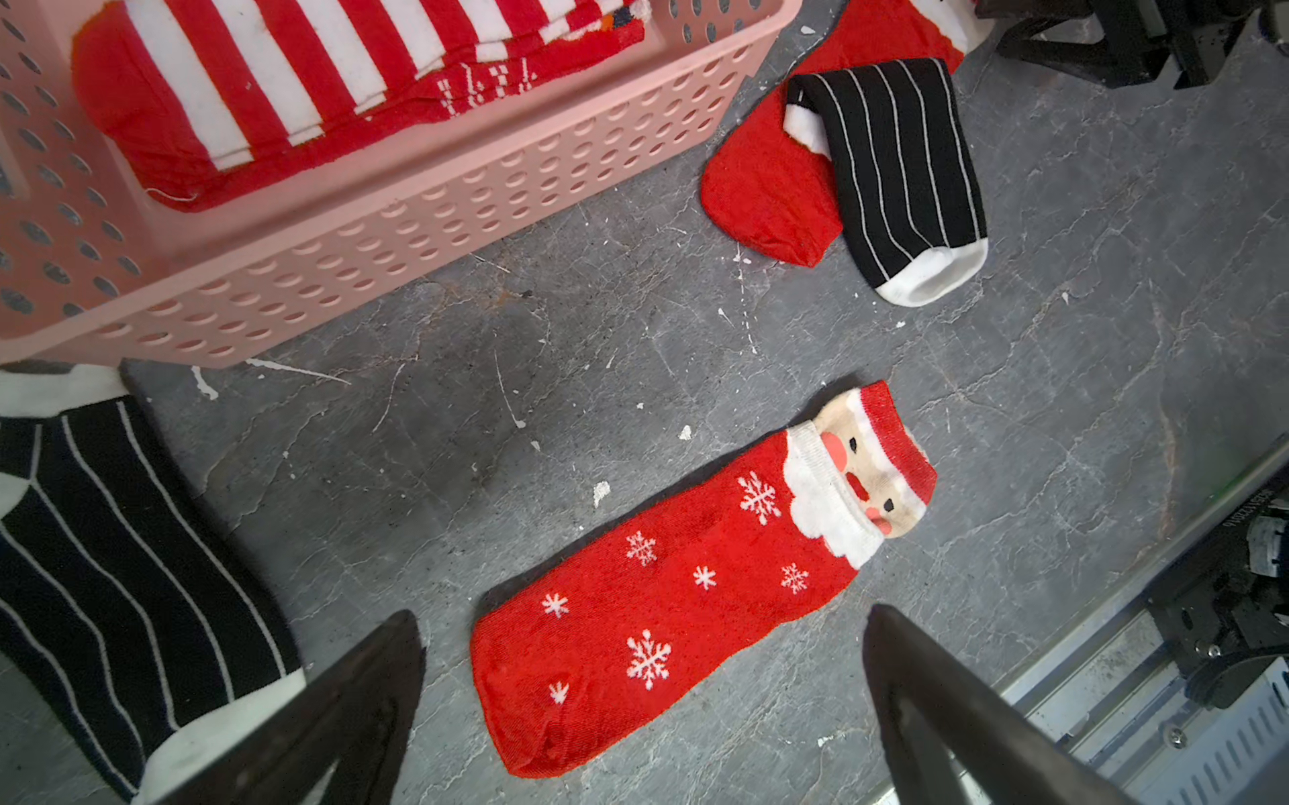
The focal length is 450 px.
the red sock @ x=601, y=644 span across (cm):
7.8
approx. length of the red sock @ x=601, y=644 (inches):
9.7
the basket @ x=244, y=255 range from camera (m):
0.133
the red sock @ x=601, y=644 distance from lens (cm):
20.9
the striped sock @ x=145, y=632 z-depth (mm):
181
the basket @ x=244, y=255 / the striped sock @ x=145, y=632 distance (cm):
16.1
